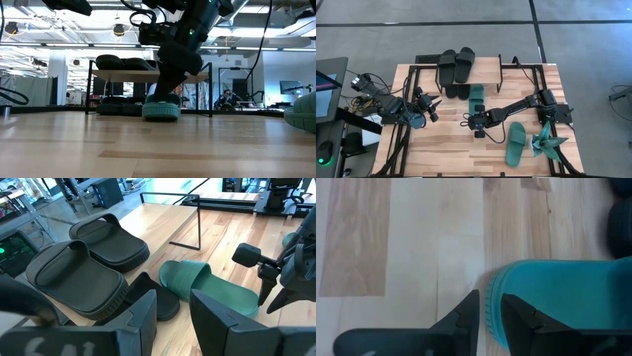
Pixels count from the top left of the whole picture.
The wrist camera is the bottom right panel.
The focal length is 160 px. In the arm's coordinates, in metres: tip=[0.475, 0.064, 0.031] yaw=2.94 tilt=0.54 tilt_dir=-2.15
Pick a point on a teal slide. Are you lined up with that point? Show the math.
Teal slide: pixel (553, 296)
Going straight down, the gripper lands at: (475, 293)
Gap right in the picture ≈ 0.069 m
Gap up in the picture ≈ -0.003 m
Picture right, in the arm's axes = (cos(yaw), sin(yaw)) = (cos(2.94), sin(2.94)) = (-0.980, 0.200)
Picture up, in the arm's axes = (-sin(yaw), cos(yaw)) = (-0.200, -0.980)
Move = gap right · picture right + gap up · picture up = 0.069 · (-0.980, 0.200) + (-0.003) · (-0.200, -0.980) = (-0.067, 0.017) m
New position = tip + move = (0.475, 0.064) + (-0.067, 0.017) = (0.408, 0.081) m
Length of the move = √((-0.067)² + 0.017²) = 0.069 m
Lined up (within 0.02 m)? 0.069 ≥ 0.02, so no
